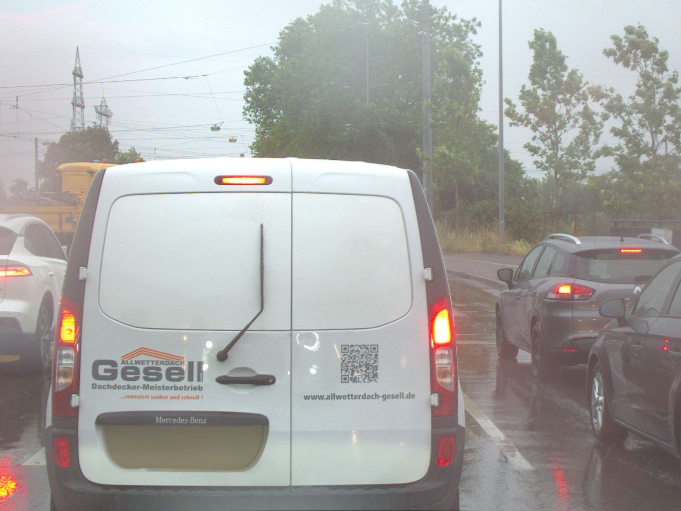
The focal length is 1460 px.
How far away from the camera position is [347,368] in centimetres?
576

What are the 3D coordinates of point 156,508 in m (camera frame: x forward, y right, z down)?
(5.70, -0.72, 0.98)

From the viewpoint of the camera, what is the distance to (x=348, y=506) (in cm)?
574

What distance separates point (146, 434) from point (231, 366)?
16.8 inches

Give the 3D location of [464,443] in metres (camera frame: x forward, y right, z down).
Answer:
(5.80, 0.49, 0.74)

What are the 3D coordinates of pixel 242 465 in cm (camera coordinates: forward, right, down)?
(566, -38, 81)

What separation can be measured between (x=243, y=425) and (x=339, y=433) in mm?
379

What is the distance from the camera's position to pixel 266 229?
228 inches

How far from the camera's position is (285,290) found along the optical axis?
577 cm

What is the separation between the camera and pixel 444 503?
5766 millimetres

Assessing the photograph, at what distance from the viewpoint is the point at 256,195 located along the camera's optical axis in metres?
6.27

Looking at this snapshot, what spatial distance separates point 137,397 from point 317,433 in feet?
2.38

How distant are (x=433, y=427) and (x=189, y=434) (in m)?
0.97

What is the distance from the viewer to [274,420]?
226 inches

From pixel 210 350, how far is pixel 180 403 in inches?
9.4

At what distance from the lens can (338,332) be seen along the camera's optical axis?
19.0 feet

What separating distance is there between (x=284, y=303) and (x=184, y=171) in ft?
2.18

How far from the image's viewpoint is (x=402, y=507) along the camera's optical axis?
5745 mm
